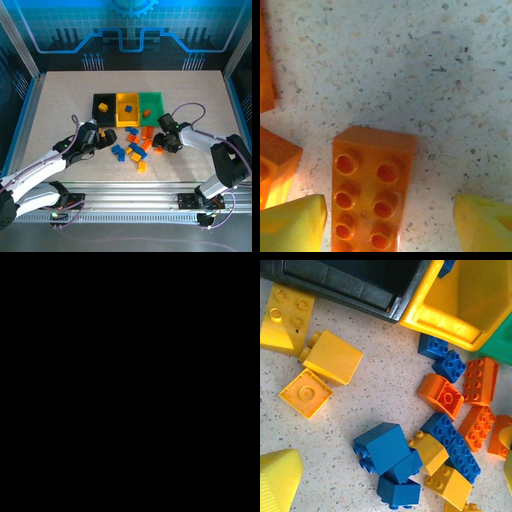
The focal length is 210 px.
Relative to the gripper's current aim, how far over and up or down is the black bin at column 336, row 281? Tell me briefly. 56 millimeters to the left and 74 millimeters up.
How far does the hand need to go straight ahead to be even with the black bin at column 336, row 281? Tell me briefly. Approximately 121 millimeters.
